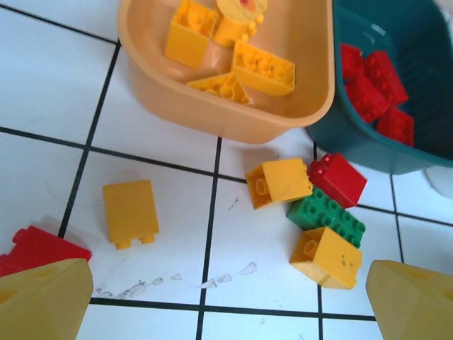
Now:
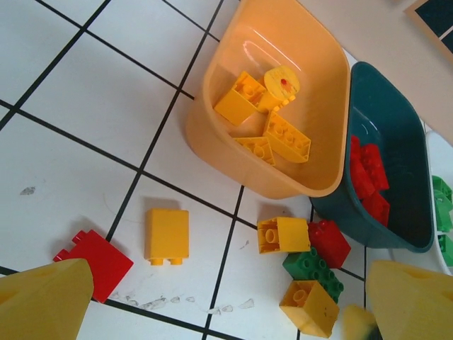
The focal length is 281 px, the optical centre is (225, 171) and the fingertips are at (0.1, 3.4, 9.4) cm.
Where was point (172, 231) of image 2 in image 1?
[132, 207]
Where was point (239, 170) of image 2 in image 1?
[207, 119]
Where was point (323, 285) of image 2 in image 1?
[337, 230]
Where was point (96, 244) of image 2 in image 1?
[39, 240]
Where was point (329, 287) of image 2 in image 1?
[346, 230]
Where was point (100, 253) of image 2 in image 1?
[46, 248]
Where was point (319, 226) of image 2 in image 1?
[323, 163]
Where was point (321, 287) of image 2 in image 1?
[334, 233]
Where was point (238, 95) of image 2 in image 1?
[182, 29]
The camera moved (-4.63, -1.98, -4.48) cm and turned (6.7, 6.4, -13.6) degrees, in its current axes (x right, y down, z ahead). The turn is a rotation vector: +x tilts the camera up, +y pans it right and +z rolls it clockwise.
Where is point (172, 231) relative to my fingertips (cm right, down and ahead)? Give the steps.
Same point in image 1: (132, 207)
Lens distortion: small
Corrected for the turn = (132, 207) rotated by (-6.7, -6.4, 13.6) degrees = (83, 215)
Parallax in x = 83 − 172 = -89 px
Pixels from centre = 83 − 225 = -142 px
Depth = (focal length × move right − pixels from centre × move ahead) / parallax = (281 × (-4.63) − (-142) × (-4.48)) / (-89) = (-1301.03 − 636.16) / (-89) = -1937.19 / (-89) = 21.8 cm
Right of the camera = (x − centre x) × depth / focal length = (172 − 225) × 21.8 / 281 = -4.1 cm
Down from the camera = (y − centre y) × depth / focal length = (231 − 171) × 21.8 / 281 = 4.7 cm
From the fingertips = (right, down, depth) − fingertips = (-4.1, 4.7, 21.8) − (0.1, 3.4, 9.4) = (-4.2, 1.3, 12.4) cm
Between the fingers? no
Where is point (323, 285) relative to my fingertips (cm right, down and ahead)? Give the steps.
Same point in image 1: (337, 230)
Lens distortion: small
Corrected for the turn = (337, 230) rotated by (-6.7, -6.4, 13.6) degrees = (285, 284)
Parallax in x = 285 − 323 = -38 px
Pixels from centre = 285 − 225 = 60 px
Depth = (focal length × move right − pixels from centre × move ahead) / parallax = (281 × (-4.63) − 60 × (-4.48)) / (-38) = (-1301.03 − (-268.8)) / (-38) = -1032.23 / (-38) = 27.2 cm
Right of the camera = (x − centre x) × depth / focal length = (323 − 225) × 27.2 / 281 = 9.5 cm
Down from the camera = (y − centre y) × depth / focal length = (285 − 171) × 27.2 / 281 = 11.0 cm
From the fingertips = (right, down, depth) − fingertips = (9.5, 11.0, 27.2) − (0.1, 3.4, 9.4) = (9.4, 7.6, 17.8) cm
Between the fingers? no
